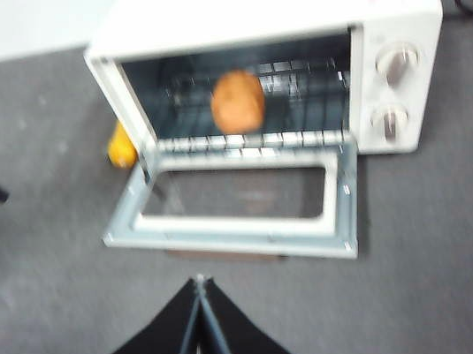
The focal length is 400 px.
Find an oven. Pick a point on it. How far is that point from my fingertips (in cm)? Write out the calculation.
Where the fingertips would meet: at (203, 287), depth: about 13.4 cm
Oven: at (207, 180), depth: about 55.9 cm
Ahead = object depth - fingertip depth = 55.9 - 13.4 = 42.5 cm
Right of the fingertips: about 0.6 cm
Down from the fingertips: about -6.8 cm
Straight-line distance = sqrt(ahead^2 + right^2 + down^2) = sqrt(42.5^2 + 0.6^2 + (-6.8)^2) = 43.0 cm
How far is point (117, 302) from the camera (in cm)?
48.0
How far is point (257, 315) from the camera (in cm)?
42.8
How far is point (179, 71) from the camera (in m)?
0.610
